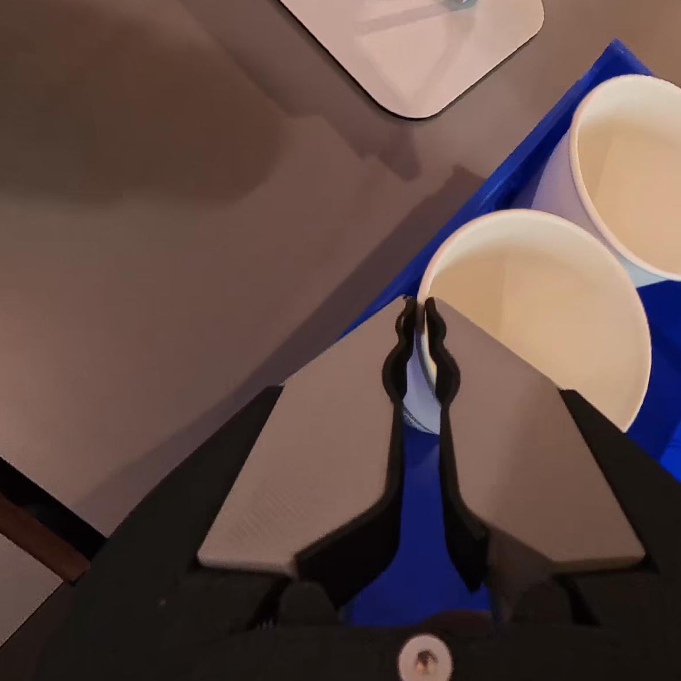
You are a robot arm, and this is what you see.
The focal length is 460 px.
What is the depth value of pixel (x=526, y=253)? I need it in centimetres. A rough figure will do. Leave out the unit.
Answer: 16
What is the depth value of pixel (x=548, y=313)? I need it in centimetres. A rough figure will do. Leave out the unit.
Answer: 17
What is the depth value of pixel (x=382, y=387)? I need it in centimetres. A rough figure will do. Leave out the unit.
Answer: 10
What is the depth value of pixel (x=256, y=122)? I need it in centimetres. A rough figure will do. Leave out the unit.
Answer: 27
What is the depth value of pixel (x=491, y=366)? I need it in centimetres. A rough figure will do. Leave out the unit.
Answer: 10
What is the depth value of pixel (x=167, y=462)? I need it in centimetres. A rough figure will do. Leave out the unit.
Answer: 23
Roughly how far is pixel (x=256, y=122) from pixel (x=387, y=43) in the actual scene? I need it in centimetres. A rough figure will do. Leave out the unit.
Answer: 10
